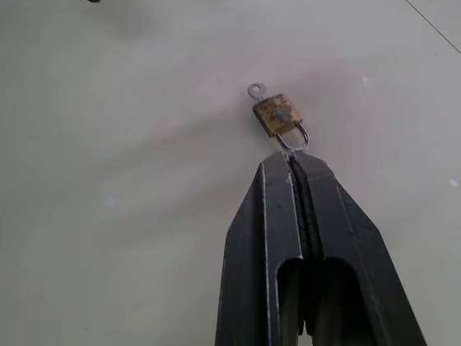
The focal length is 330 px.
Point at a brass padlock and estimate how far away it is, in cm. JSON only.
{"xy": [277, 114], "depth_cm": 20.7}
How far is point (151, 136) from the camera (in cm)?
20.1
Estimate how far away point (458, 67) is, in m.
0.275
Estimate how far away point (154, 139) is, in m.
0.199
